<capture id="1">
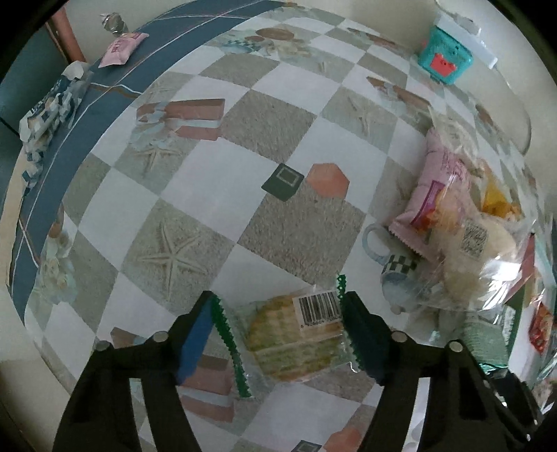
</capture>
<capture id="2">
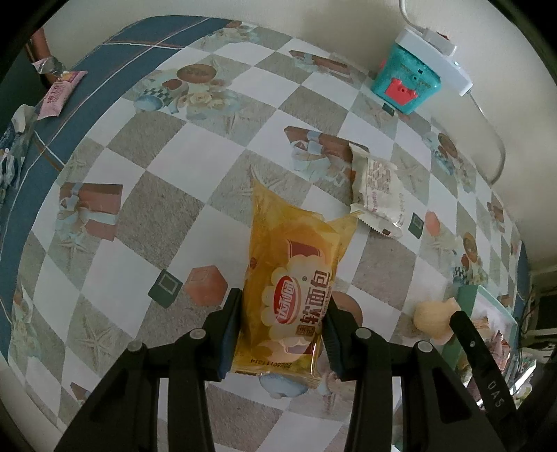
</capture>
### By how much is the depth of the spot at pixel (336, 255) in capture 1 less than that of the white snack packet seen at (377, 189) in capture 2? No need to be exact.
4 centimeters

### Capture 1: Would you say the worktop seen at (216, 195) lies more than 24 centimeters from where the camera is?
no

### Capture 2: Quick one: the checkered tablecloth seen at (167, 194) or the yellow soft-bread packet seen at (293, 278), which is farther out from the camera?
the checkered tablecloth

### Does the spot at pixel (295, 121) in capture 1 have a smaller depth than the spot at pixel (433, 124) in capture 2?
yes

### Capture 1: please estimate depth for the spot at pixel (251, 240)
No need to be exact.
13 centimeters

